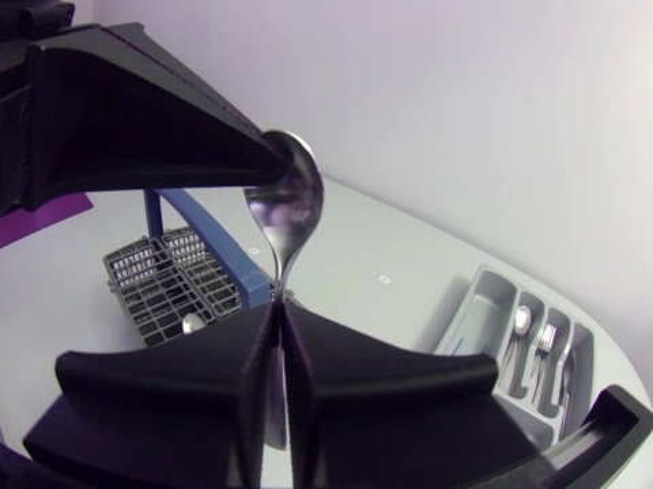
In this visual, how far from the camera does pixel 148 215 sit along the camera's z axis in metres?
0.309

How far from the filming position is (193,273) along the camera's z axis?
29.4 centimetres

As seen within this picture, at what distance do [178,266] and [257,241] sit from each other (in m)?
0.272

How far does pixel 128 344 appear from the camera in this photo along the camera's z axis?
0.329 metres

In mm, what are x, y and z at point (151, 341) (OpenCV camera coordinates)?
(-144, 85, 222)

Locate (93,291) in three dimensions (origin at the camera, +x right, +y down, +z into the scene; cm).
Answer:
(-36.1, 8.0, 38.1)

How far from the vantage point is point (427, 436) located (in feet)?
0.123

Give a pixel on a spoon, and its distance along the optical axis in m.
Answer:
[287, 197], 0.100 m

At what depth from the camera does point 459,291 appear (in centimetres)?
52.8

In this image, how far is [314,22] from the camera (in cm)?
65.0

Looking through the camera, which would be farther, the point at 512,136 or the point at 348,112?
the point at 348,112

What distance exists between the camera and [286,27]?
0.700m

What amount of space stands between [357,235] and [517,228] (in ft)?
1.219

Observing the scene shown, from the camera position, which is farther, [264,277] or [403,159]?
[403,159]

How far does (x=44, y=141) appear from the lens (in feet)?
0.165

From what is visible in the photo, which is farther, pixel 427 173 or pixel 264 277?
pixel 427 173

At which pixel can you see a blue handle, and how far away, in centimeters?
[206,231], 20.0 centimeters

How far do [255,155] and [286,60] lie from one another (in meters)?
0.828

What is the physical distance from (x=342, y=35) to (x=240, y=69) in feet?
1.308
